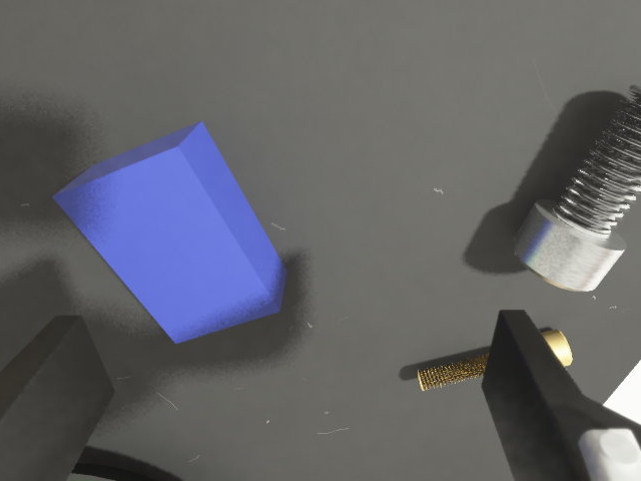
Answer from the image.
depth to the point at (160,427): 225 millimeters
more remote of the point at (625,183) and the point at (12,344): The point at (12,344)
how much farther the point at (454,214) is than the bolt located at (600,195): 29 millimeters
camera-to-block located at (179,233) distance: 134 millimeters
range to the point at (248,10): 121 millimeters
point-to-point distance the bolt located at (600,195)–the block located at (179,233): 130 millimeters
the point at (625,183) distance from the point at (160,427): 232 millimeters
